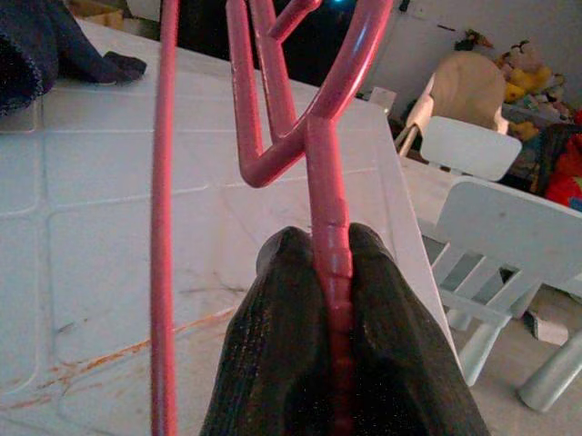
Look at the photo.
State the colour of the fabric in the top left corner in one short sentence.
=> The fabric is dark blue.
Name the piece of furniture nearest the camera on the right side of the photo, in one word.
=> Chair
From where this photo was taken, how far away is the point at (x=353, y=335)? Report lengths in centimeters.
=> 6.5 centimetres
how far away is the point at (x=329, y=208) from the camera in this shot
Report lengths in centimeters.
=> 7.5 centimetres
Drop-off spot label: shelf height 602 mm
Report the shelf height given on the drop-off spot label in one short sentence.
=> The shelf height is 602 mm.
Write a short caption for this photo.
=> Gripper holding a pink rod-like object over a table
